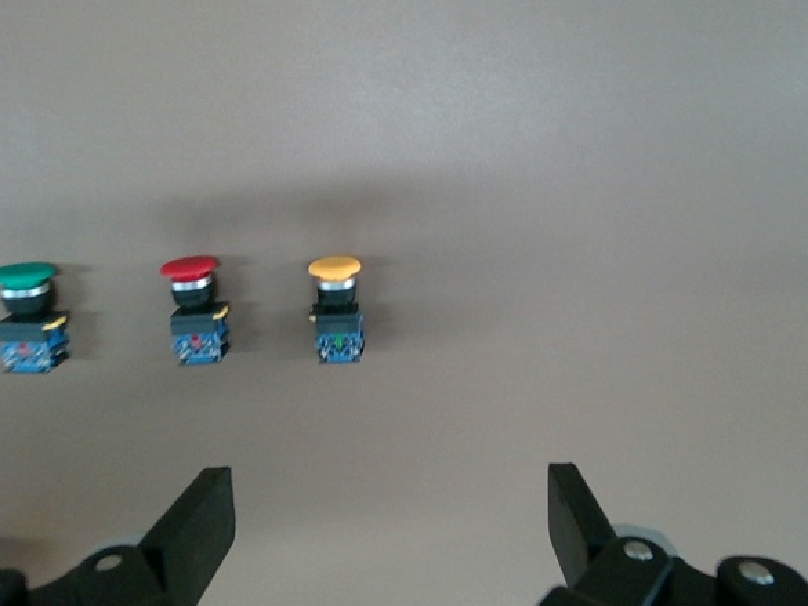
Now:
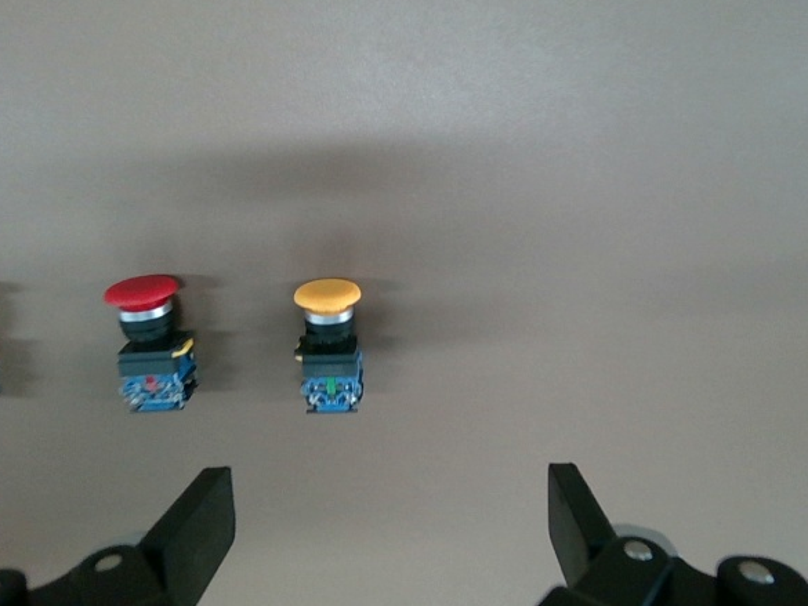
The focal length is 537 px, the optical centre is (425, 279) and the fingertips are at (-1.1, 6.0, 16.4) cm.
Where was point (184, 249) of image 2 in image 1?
[220, 235]
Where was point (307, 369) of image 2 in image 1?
[319, 327]
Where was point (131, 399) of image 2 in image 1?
[180, 355]
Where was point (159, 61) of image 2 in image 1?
[201, 88]
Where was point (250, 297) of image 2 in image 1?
[273, 273]
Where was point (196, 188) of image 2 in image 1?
[229, 187]
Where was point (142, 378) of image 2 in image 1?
[189, 336]
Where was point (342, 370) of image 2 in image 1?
[347, 327]
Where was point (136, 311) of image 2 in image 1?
[184, 281]
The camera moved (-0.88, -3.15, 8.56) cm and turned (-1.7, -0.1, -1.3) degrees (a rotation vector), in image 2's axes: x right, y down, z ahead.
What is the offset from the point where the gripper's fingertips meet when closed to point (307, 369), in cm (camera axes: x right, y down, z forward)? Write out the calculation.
Match in image 1: (319, 327)
Lens distortion: small
Corrected for the turn = (319, 327) rotated by (1.7, 0.1, 1.3) degrees = (319, 309)
Shift in y = 309 - 369 = -60 px
Pixels from centre = 309 - 279 = 30 px
Depth = (focal length * move down - pixels from centre * move ahead) / shift = (537 * (-3.15) - 30 * 8.56) / (-60) = (-1691.55 - 256.8) / (-60) = -1948.35 / (-60) = 32.5 cm
Right of the camera = (x - centre x) * depth / focal length = (307 - 425) * 32.5 / 537 = -7.1 cm
Down from the camera = (y - centre y) * depth / focal length = (369 - 279) * 32.5 / 537 = 5.4 cm
Offset = (right, down, depth) - fingertips = (-7.1, 5.4, 32.5) - (-1.1, 6.0, 16.4) = (-6.0, -0.6, 16.1) cm
Would the fingertips close on that exact spot? no
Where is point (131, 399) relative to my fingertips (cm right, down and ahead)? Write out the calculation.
Match in image 1: (180, 355)
Lens distortion: small
Corrected for the turn = (180, 355) rotated by (1.7, 0.1, 1.3) degrees = (181, 333)
Shift in y = 333 - 399 = -66 px
Pixels from centre = 333 - 279 = 54 px
Depth = (focal length * move down - pixels from centre * move ahead) / shift = (537 * (-3.15) - 54 * 8.56) / (-66) = (-1691.55 - 462.24) / (-66) = -2153.79 / (-66) = 32.6 cm
Right of the camera: about -18.1 cm
Down from the camera: about 7.4 cm
Offset = (right, down, depth) - fingertips = (-18.1, 7.4, 32.6) - (-1.1, 6.0, 16.4) = (-17.0, 1.4, 16.2) cm
Would the fingertips close on that exact spot? no
